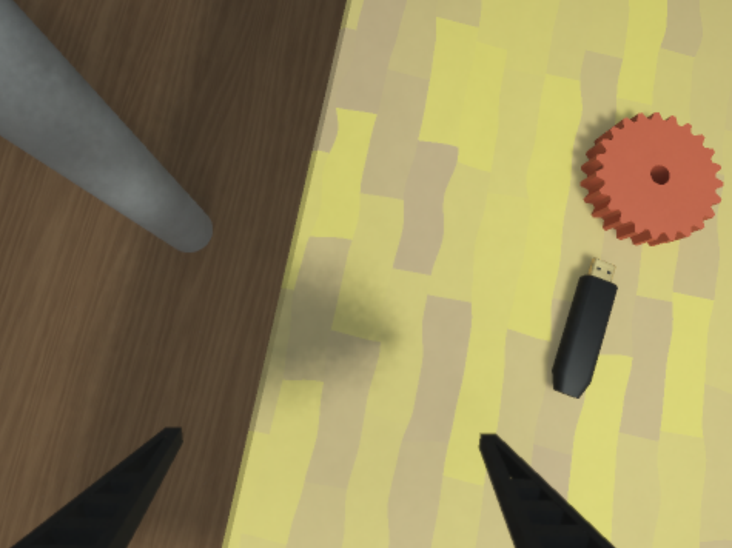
What's the z-distance of the plug at column 584, row 330 from the camera in millimeters? Roughly is fine. Don't use digits. One hundred fifty-one millimetres.
Compute the depth of the gear at column 632, row 185 in camera coordinates. (Unit: millimeters) Roughly is fine. Don't use digits. One hundred fifty-seven millimetres.
What's the straight distance from the plug at column 584, row 330 over to the gear at column 632, row 185 in millimeters? Roughly is fine. Don't use digits. Fifty-two millimetres.
What's the distance to pixel column 304, row 340 from the camera position in millimeters? Roughly is fine. Don't use digits. One hundred fifty millimetres.
I want to know how far pixel column 344, row 183 is from the camera. (Unit: millimeters) Roughly is fine. Don't use digits. One hundred fifty-nine millimetres.
How much distance lies between pixel column 490, row 190 and pixel column 712, row 284, point to point in millimeters? Roughly is fine. Don't use digits. Eighty-five millimetres.
Please estimate how far pixel column 251, row 448 lies from pixel column 718, row 502. (Unit: millimeters) Roughly is fine. Don't use digits. One hundred fifty-two millimetres.
